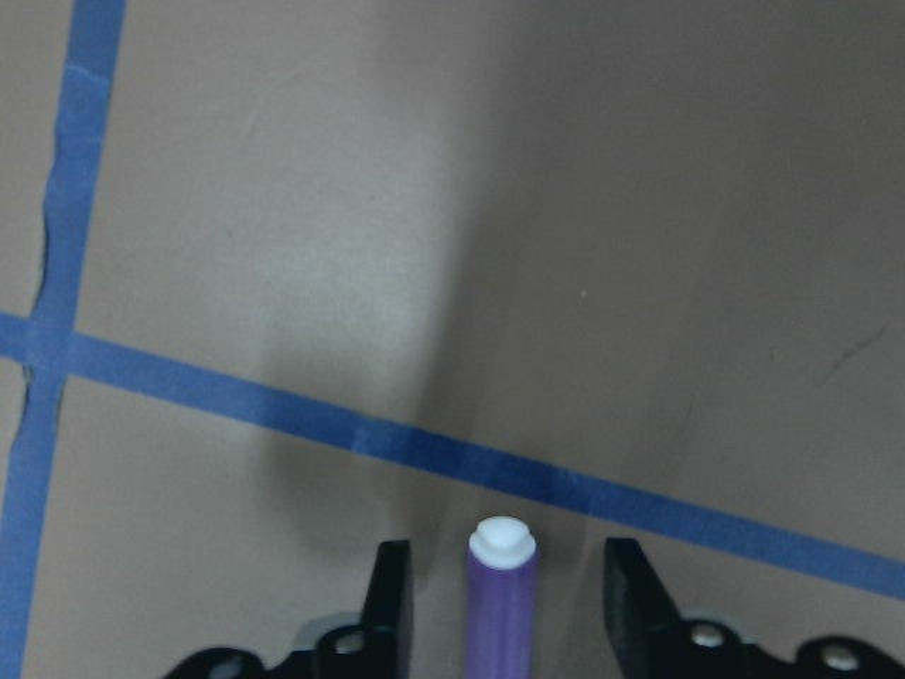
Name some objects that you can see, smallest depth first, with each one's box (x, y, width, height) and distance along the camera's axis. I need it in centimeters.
blue tape: [0, 0, 124, 678]; 14.5 cm
blue tape: [69, 335, 836, 263]; 14.7 cm
purple marker: [465, 516, 72, 163]; 14.7 cm

